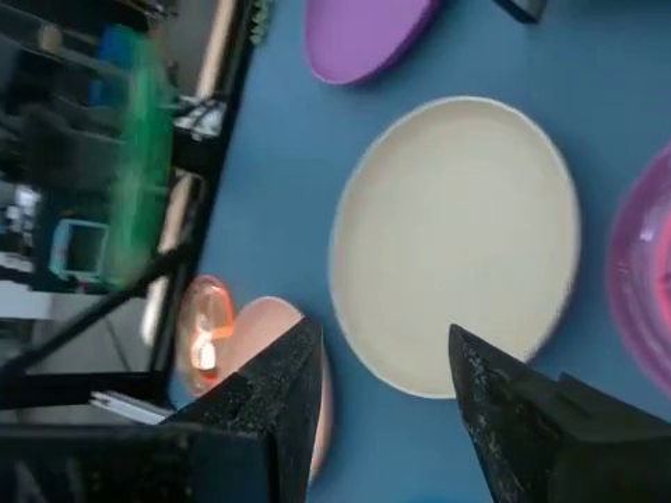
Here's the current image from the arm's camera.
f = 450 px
If you measured from the camera, how much farther would the surface at (151, 337) be than the surface at (499, 74)? (in centimetres) Answer in JSON.
Answer:
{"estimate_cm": 42.4}
If you measured from the camera, how much farther would the surface at (91, 324) be than the surface at (309, 387)? (in centimetres) Answer in JSON.
Answer:
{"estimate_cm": 52.2}
If you measured from the camera, how much farther would the surface at (111, 330) be than the surface at (551, 340)? (in centimetres) Answer in JSON.
Answer:
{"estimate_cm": 334.6}
Could you work out the distance between the surface at (499, 74) and the surface at (111, 330)? (in centimetres) Answer in JSON.
Answer:
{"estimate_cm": 387.9}
